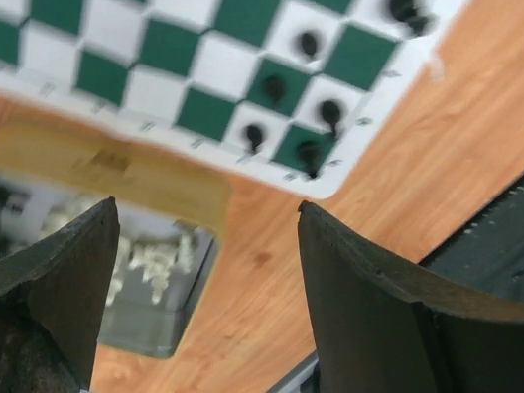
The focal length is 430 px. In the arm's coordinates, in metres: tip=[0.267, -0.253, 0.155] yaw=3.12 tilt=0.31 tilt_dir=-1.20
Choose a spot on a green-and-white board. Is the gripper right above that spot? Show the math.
Green-and-white board: pixel (126, 20)
Where the gripper would land: (238, 55)
Offset right in the picture ~ -0.069 m
Offset up in the picture ~ 0.019 m
Picture right, in the arm's axes = (cos(yaw), sin(yaw)) = (cos(3.12), sin(3.12)) = (-1.000, 0.022)
Picture up, in the arm's axes = (-sin(yaw), cos(yaw)) = (-0.022, -1.000)
Move = offset right * picture right + offset up * picture up = -0.069 * (-1.000, 0.022) + 0.019 * (-0.022, -1.000) = (0.069, -0.021) m
Target = tip + move = (0.267, -0.253) + (0.069, -0.021) = (0.336, -0.274) m
Distance to move = sqrt(0.069**2 + (-0.021)**2) = 0.072 m
Lined up (within 0.02 m)? 0.072 >= 0.02, so no
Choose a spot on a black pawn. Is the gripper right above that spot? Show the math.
Black pawn: pixel (404, 8)
Where the gripper would land: (238, 55)
Offset right in the picture ~ 0.091 m
Offset up in the picture ~ 0.035 m
Picture right, in the arm's axes = (cos(yaw), sin(yaw)) = (cos(3.12), sin(3.12)) = (-1.000, 0.022)
Picture up, in the arm's axes = (-sin(yaw), cos(yaw)) = (-0.022, -1.000)
Move = offset right * picture right + offset up * picture up = 0.091 * (-1.000, 0.022) + 0.035 * (-0.022, -1.000) = (-0.092, -0.033) m
Target = tip + move = (0.267, -0.253) + (-0.092, -0.033) = (0.175, -0.286) m
Distance to move = sqrt((-0.092)**2 + (-0.033)**2) = 0.098 m
Lined up (within 0.02 m)? 0.098 >= 0.02, so no
